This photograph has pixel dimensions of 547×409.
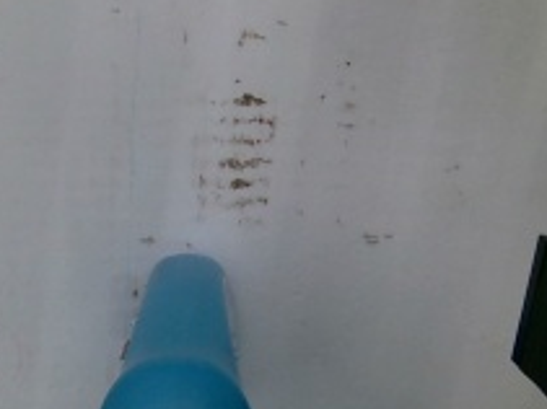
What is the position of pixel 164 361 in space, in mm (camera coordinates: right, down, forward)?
(-33, 47, 164)

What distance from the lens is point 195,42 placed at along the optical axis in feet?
0.995

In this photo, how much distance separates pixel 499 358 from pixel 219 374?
0.237 meters

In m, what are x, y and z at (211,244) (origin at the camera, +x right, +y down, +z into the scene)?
(-0.036, 0.023, 0.318)

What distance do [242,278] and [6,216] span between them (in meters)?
0.139

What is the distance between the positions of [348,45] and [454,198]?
0.340 ft

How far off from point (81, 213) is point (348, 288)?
158 millimetres

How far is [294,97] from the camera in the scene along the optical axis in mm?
313

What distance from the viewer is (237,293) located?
1.059 feet

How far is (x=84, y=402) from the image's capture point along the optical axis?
0.319m

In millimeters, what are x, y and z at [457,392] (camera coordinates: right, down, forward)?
(109, 113, 345)

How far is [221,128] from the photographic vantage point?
311 mm

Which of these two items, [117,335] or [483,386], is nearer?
[117,335]

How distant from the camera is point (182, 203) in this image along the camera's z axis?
314 millimetres

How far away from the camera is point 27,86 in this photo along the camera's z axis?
29.6 centimetres

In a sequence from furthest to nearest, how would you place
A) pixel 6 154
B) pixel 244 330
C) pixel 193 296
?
pixel 244 330 → pixel 6 154 → pixel 193 296

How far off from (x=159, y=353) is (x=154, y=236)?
0.149 m

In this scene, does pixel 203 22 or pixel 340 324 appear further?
pixel 340 324

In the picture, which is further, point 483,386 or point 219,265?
point 483,386

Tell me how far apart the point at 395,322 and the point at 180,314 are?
6.53 inches

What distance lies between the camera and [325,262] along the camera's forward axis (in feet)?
1.073

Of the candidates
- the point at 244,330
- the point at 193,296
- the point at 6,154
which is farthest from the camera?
the point at 244,330

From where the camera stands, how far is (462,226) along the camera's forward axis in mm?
334
